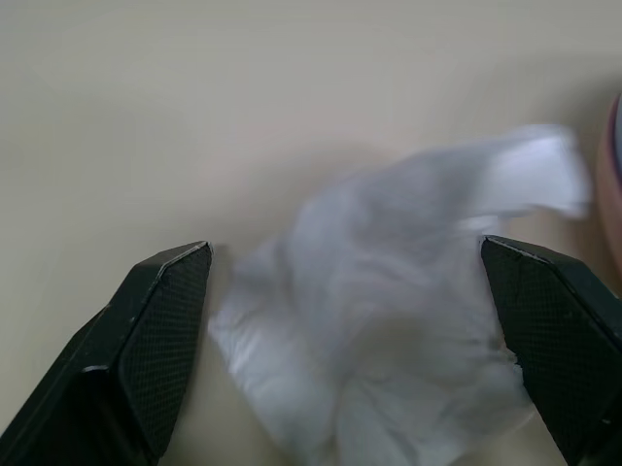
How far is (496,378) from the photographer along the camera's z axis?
0.081 meters

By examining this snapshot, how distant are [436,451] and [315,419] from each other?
25mm

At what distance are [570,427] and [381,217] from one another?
56 millimetres

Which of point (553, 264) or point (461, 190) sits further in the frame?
point (461, 190)

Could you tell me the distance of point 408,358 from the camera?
86 millimetres

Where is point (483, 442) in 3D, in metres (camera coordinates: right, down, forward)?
(0.038, 0.045, 0.080)

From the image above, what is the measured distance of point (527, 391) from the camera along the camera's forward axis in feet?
0.256

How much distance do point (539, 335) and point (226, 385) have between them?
0.072 m

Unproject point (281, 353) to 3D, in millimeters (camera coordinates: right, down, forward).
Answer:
(-6, 28, 87)

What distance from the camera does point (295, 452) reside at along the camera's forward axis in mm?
79

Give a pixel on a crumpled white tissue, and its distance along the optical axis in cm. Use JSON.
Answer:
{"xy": [389, 331], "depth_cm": 8.8}

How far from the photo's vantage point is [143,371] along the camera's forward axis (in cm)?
6.3

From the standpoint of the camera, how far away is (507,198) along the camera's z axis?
0.098 metres

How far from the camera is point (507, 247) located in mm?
86

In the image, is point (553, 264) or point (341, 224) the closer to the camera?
point (553, 264)

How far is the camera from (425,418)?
0.261 ft
